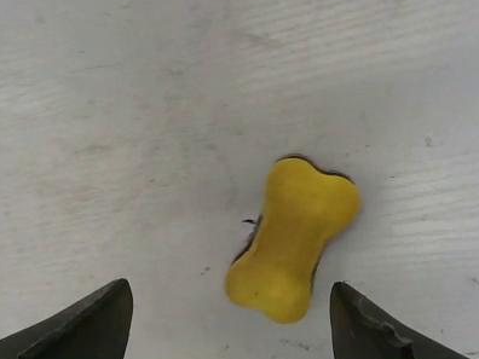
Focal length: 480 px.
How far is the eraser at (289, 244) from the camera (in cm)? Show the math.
Actual span ≈ 6.9 cm
Endpoints: (260, 310), (323, 170)
Span in pixels = sqrt((323 - 260)^2 + (310 - 170)^2) = 154 px
Depth = focal length * actual span / span in pixels = 480 * 6.9 / 154 = 21.5 cm
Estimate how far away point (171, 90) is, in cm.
21.0
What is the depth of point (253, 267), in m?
0.211
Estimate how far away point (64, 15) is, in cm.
20.8
